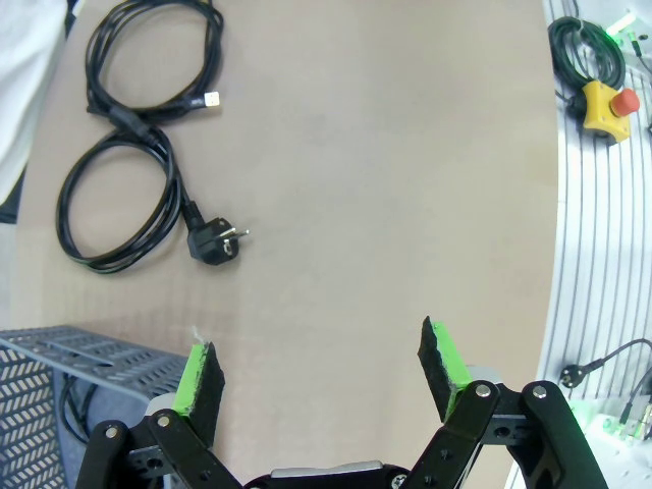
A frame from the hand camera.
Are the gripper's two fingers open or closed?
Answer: The gripper's fingers are open, with a wide gap between them.
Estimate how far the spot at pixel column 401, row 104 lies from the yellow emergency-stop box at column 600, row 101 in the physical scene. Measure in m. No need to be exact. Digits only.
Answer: 0.35
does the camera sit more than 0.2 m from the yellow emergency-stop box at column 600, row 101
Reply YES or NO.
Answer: YES
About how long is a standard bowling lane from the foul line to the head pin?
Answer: A standard bowling lane is about 18.3 metres (60 feet) from the foul line to the head pin.
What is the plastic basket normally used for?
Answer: Holding or storing things
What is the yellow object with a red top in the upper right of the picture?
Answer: An emergency stop button
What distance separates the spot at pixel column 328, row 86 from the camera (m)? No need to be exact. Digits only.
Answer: 0.33
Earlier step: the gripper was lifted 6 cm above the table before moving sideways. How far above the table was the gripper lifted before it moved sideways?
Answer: 6 cm
